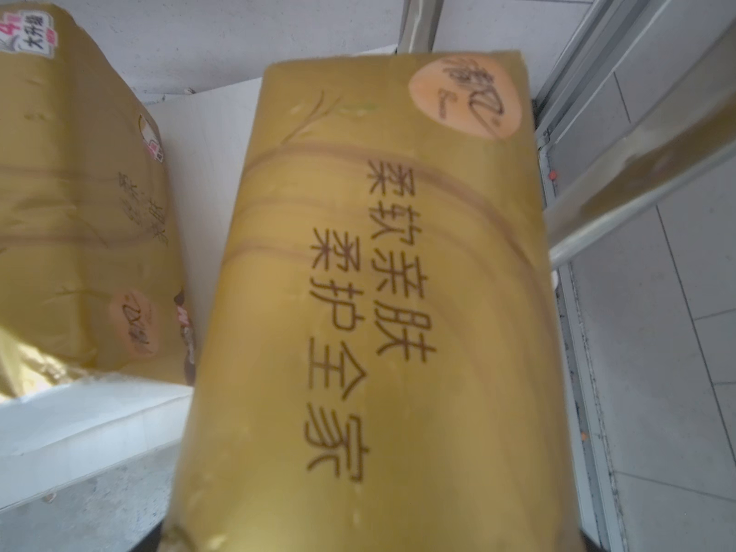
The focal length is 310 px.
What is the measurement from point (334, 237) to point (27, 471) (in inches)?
7.61

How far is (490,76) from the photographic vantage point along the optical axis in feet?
0.283

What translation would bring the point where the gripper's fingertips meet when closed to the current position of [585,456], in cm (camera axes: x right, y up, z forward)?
(19.1, -9.2, 17.1)

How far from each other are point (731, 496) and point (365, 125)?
28.2cm

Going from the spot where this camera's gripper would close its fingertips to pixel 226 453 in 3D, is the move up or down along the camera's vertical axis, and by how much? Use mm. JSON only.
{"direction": "up", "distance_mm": 25}

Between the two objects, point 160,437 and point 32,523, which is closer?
point 160,437

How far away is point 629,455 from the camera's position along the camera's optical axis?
9.48 inches

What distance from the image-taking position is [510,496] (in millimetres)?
52

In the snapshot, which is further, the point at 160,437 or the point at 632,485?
the point at 632,485

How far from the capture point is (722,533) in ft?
0.587

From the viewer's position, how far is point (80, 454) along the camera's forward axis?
0.470 feet

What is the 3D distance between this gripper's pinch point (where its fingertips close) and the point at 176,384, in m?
0.090

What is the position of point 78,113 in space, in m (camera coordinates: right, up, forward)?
(-0.114, 0.059, 0.123)

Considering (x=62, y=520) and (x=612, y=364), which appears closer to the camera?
(x=62, y=520)

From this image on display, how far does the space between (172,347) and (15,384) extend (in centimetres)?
5.4

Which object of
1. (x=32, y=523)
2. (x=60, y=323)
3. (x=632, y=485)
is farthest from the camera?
(x=632, y=485)

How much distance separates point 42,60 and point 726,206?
1.155 feet

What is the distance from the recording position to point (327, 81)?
0.089m

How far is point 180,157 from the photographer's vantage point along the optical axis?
20.1 centimetres

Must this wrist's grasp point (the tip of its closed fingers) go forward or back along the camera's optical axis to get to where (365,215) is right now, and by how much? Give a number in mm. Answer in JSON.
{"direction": "back", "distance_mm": 22}

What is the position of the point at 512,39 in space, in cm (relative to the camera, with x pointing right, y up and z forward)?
(12.6, 19.1, 27.9)

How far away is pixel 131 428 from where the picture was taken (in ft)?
0.485

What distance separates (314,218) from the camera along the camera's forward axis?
0.070m

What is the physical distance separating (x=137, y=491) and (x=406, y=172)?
0.827ft

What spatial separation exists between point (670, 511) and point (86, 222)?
0.366 m

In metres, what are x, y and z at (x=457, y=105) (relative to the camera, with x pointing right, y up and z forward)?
(0.023, 0.041, 0.082)

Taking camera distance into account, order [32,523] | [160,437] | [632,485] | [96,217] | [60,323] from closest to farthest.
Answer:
[60,323] → [96,217] → [160,437] → [32,523] → [632,485]
